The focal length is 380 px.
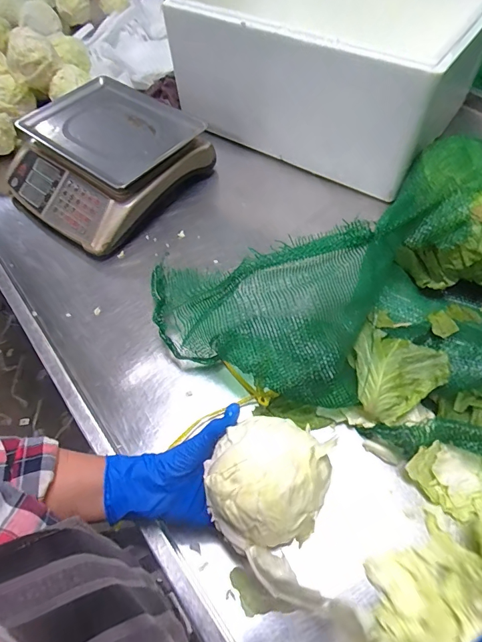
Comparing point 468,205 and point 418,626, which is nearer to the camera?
point 418,626

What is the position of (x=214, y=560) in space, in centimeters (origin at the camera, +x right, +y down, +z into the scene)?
(-3.1, 28.5, 47.3)

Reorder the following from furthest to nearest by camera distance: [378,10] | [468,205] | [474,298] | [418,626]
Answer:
[378,10] > [474,298] > [468,205] > [418,626]

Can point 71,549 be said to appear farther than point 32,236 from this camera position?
No

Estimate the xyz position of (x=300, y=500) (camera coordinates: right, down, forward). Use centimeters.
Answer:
(5.0, 15.2, 33.6)

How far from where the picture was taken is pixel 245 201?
2.638ft

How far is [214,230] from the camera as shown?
0.769 m

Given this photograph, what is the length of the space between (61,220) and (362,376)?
0.617 metres

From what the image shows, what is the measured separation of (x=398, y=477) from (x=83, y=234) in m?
0.653

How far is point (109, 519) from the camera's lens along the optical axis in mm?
379

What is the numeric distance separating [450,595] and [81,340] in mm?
587

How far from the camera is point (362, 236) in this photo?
0.538 m

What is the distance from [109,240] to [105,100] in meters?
0.340

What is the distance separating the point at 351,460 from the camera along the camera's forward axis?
0.534m

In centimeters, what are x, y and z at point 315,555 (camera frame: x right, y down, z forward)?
(9.3, 29.5, 50.2)

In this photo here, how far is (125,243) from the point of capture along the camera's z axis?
0.741 m

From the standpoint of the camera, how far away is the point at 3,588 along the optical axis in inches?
7.91

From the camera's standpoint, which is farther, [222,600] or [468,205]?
[468,205]

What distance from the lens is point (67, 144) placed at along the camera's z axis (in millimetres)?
734

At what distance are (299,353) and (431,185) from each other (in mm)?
354

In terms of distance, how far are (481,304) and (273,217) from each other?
0.405 meters

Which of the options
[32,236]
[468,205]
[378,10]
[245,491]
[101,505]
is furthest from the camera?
[378,10]

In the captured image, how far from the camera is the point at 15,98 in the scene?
0.859 meters
